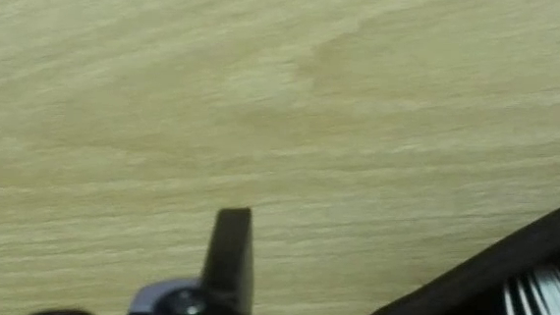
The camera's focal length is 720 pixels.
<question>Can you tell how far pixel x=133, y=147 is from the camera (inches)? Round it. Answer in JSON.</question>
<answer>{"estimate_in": 12}</answer>
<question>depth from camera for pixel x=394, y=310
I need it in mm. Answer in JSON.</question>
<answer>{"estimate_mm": 254}</answer>
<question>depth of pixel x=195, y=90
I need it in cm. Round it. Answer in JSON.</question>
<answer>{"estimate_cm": 30}</answer>
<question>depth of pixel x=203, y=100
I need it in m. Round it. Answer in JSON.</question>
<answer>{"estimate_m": 0.30}</answer>
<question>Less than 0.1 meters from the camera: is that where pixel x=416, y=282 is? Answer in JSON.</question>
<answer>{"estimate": false}</answer>
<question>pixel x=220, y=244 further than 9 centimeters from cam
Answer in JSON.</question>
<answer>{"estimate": true}</answer>
